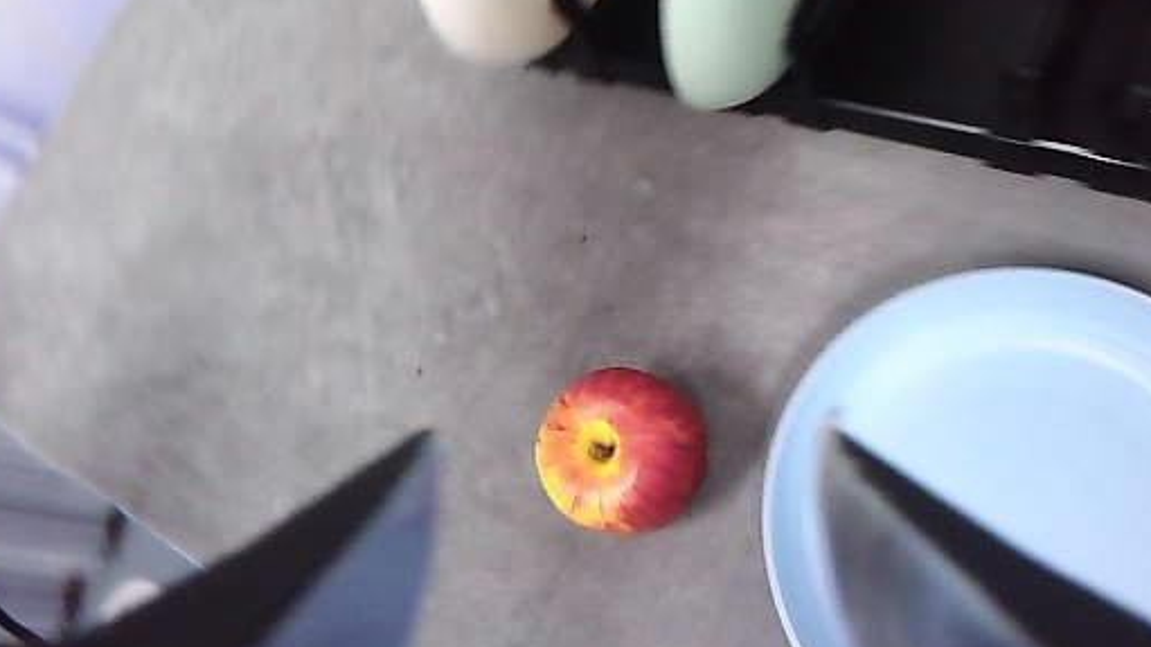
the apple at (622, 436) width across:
2.9 inches
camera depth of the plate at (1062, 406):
16.3 inches
